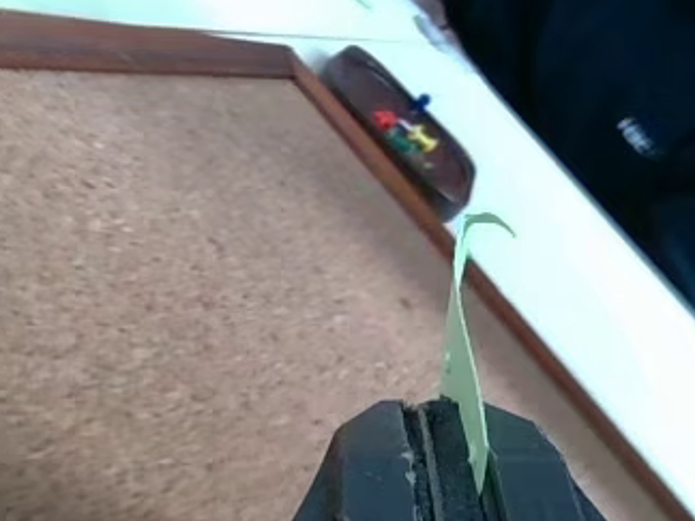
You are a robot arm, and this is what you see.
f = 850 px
Q: Is the distance from the camera to the tray at (440, 168) smaller than the distance from the camera to the point at (543, 138)? Yes or no?
A: yes
Q: In this image, is the red pushpin at (389, 118) over 100 cm away from the camera? Yes or no?
A: no
Q: Checking: how far is the point at (638, 509) from my camera right now? Use centimetres. No need to be exact.
A: 31 cm
Q: Need the closer of the point at (470, 106) and the point at (494, 292) to the camera.
A: the point at (494, 292)
